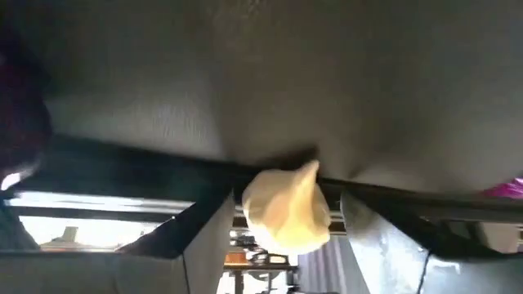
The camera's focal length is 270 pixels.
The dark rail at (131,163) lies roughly 6.3 centimeters from the fingertips.
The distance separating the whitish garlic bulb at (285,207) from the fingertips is 1.6 centimeters.
